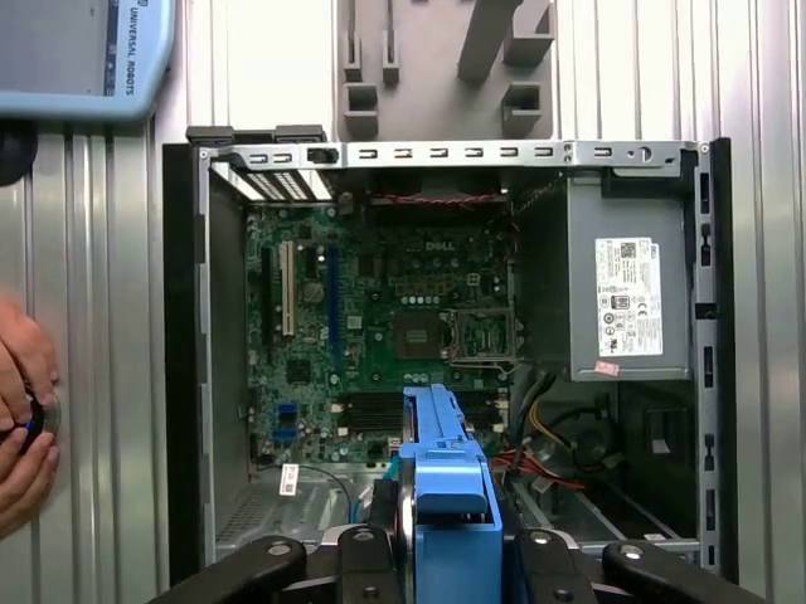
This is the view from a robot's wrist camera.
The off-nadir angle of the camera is 1°.
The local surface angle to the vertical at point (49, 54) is 89°.
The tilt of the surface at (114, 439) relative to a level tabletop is 0°.
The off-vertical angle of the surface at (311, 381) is 84°.
